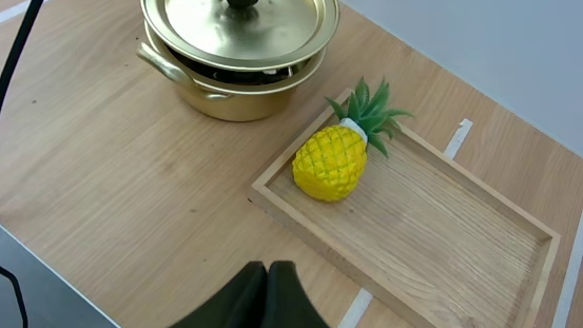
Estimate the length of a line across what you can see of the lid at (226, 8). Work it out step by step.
Real span: about 17.1 cm
Edge pixels: (145, 14), (337, 2)
Apparent span = sqrt((337 - 145)^2 + (14 - 2)^2) = 192 px
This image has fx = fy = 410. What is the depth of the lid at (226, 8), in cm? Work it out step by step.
Distance from the camera = focal length * real span / apparent span = 410 * 17.1 / 192 = 36.5 cm
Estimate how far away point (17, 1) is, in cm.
42.1
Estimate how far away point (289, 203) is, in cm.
36.7
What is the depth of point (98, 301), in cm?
30.0
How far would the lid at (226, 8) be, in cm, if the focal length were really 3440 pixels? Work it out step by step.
Distance from the camera = focal length * real span / apparent span = 3440 * 17.1 / 192 = 306.4 cm
